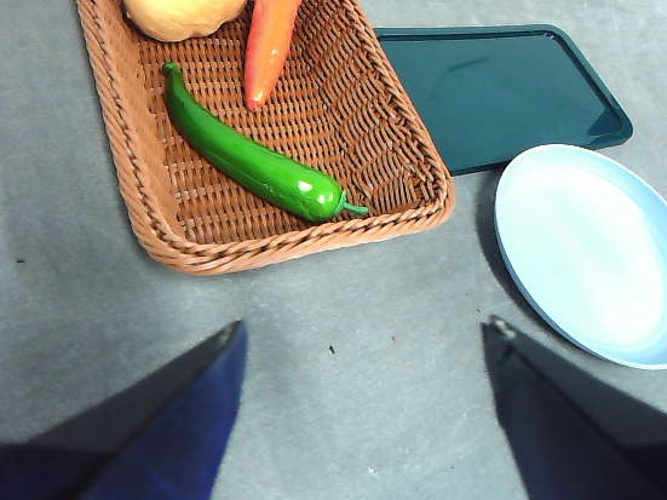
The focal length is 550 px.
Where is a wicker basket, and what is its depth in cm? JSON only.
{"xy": [387, 128], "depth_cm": 38.4}
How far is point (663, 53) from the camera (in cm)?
65.9
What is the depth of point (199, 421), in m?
0.10
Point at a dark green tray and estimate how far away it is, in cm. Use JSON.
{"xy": [490, 92], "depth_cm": 50.7}
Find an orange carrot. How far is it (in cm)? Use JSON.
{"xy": [271, 15], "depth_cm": 40.5}
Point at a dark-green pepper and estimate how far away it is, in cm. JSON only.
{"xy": [251, 161], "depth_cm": 34.1}
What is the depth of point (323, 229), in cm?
29.5
